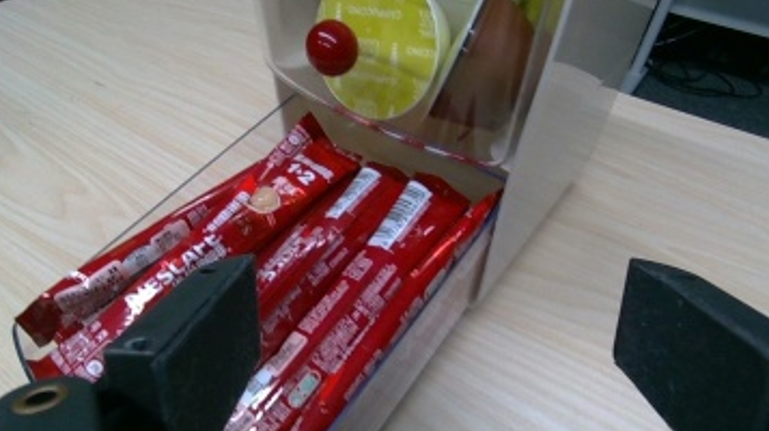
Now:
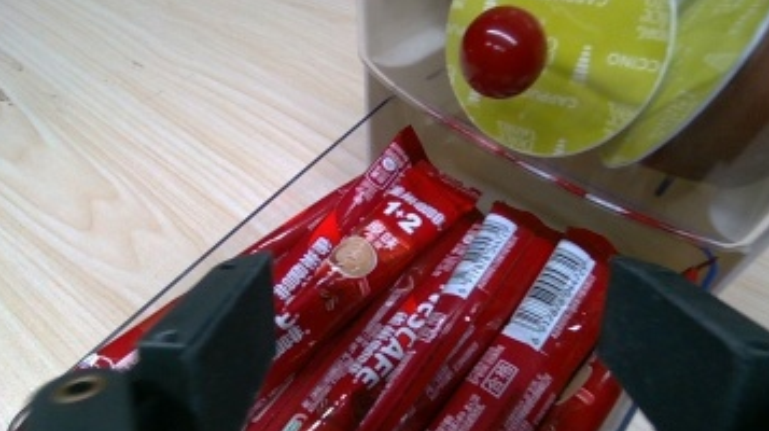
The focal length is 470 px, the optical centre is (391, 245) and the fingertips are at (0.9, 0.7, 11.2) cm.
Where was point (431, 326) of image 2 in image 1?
[315, 239]
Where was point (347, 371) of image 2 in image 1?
[259, 275]
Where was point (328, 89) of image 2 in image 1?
[265, 98]
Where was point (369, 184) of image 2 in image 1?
[278, 154]
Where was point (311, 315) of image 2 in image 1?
[231, 238]
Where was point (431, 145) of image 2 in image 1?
[327, 126]
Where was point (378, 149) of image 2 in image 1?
[288, 132]
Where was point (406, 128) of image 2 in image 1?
[307, 114]
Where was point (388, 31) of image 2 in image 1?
[285, 43]
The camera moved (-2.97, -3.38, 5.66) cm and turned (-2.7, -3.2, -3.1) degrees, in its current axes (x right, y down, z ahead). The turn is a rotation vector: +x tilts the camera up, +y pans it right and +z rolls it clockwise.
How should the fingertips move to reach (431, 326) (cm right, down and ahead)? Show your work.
In image 1: (315, 239)
Lens distortion: small
With the camera's turn undone = (315, 239) rotated by (2.7, 3.2, 3.1) degrees = (343, 214)
Parallax in y = 214 - 326 = -112 px
Pixels from centre = 214 - 245 = -31 px
Depth = (focal length * move down - pixels from centre * move ahead) / parallax = (470 * (-3.38) - (-31) * 5.66) / (-112) = (-1588.6 - (-175.46)) / (-112) = -1413.14 / (-112) = 12.6 cm
Right of the camera = (x - centre x) * depth / focal length = (431 - 391) * 12.6 / 470 = 1.1 cm
Down from the camera = (y - centre y) * depth / focal length = (326 - 245) * 12.6 / 470 = 2.2 cm
From the fingertips = (right, down, depth) - fingertips = (1.1, 2.2, 12.6) - (0.9, 0.7, 11.2) = (0.2, 1.5, 1.4) cm
Would closing now pinch that exact spot? no
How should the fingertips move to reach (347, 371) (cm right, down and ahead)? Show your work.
In image 1: (259, 275)
Lens distortion: small
With the camera's turn undone = (259, 275) rotated by (2.7, 3.2, 3.1) degrees = (286, 246)
Parallax in y = 246 - 371 = -125 px
Pixels from centre = 246 - 245 = 1 px
Depth = (focal length * move down - pixels from centre * move ahead) / parallax = (470 * (-3.38) - 1 * 5.66) / (-125) = (-1588.6 - 5.66) / (-125) = -1594.26 / (-125) = 12.8 cm
Right of the camera = (x - centre x) * depth / focal length = (347 - 391) * 12.8 / 470 = -1.2 cm
Down from the camera = (y - centre y) * depth / focal length = (371 - 245) * 12.8 / 470 = 3.4 cm
From the fingertips = (right, down, depth) - fingertips = (-1.2, 3.4, 12.8) - (0.9, 0.7, 11.2) = (-2.1, 2.7, 1.6) cm
Would closing now pinch that exact spot? no
